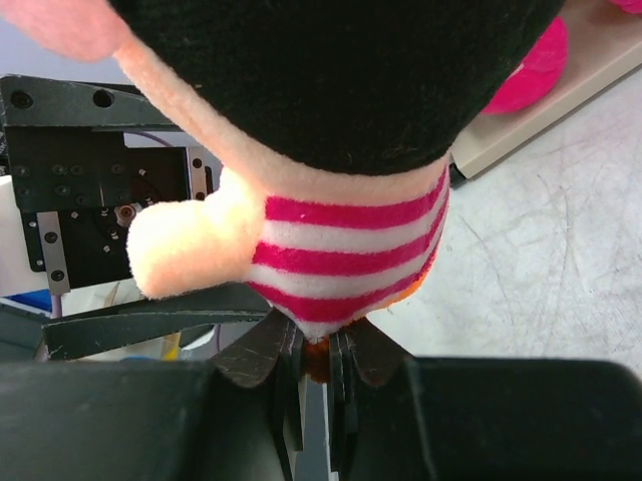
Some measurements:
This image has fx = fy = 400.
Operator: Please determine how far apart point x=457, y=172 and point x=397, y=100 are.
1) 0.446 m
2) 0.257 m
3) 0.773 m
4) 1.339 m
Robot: 1
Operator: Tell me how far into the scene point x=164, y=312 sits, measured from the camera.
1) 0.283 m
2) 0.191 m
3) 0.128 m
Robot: 2
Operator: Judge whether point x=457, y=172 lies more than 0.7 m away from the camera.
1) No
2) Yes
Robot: 1
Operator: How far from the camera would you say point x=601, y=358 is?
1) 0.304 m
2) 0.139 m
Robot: 1
